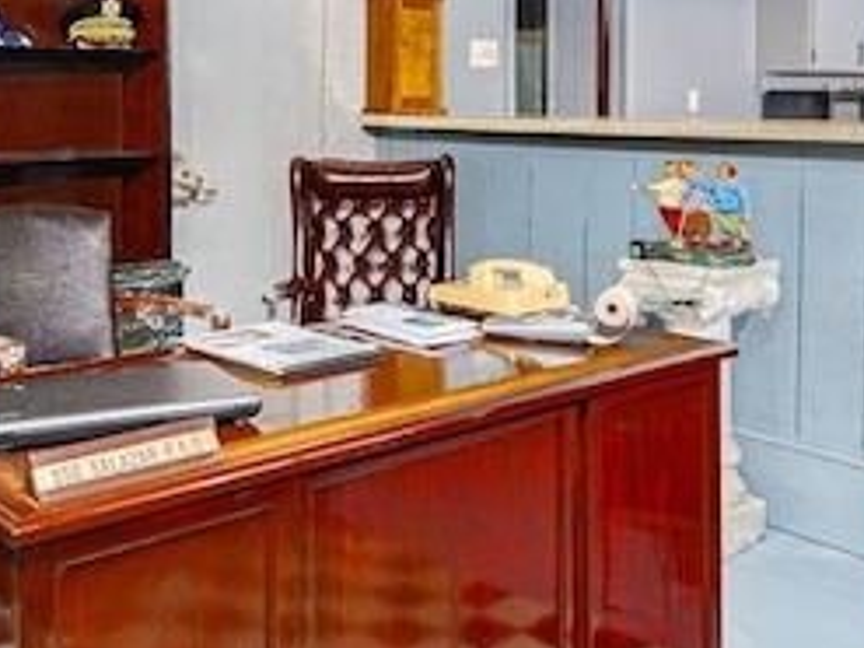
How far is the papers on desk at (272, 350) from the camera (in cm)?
210.7
